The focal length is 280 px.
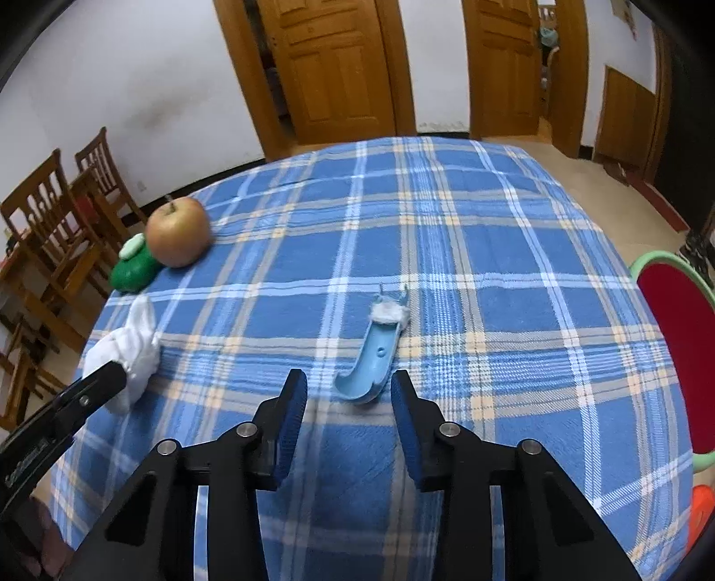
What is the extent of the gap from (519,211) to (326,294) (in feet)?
0.605

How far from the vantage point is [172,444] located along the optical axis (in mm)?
62

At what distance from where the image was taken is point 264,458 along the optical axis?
67mm

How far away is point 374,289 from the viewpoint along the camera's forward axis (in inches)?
6.94

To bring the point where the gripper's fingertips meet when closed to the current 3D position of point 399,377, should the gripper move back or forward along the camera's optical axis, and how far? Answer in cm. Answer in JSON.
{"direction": "back", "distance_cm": 2.2}

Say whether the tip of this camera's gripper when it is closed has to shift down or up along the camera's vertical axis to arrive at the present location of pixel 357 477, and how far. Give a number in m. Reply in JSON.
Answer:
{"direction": "down", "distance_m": 0.043}

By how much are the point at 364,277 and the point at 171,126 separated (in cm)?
200.9

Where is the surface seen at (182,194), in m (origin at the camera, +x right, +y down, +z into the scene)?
(-1.314, -0.865, 1.724)

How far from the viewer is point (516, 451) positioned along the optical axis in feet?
0.210

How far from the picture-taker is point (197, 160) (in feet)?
4.969

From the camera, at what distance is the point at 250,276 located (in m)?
0.206

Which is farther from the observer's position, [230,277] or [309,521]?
[230,277]

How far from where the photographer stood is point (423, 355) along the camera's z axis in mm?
143

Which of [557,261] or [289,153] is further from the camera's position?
[289,153]

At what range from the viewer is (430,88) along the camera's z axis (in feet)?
3.896

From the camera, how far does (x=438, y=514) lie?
0.092m

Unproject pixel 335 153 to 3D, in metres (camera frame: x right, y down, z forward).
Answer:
(-0.020, -0.198, 0.319)

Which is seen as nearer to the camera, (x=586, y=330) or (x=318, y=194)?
(x=586, y=330)

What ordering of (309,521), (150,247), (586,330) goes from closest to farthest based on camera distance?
(309,521)
(586,330)
(150,247)

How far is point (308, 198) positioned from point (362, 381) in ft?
0.660

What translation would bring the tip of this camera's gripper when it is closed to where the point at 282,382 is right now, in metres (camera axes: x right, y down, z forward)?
(-0.040, 0.006, 0.018)

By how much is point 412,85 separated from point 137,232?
2220mm

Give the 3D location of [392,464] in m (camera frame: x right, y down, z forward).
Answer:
(0.019, 0.073, 0.111)

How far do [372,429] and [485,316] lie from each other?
0.091 meters

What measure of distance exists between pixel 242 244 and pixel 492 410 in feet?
0.763

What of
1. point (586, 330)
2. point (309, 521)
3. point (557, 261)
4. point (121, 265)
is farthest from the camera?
point (121, 265)

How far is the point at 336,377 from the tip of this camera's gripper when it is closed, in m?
0.011
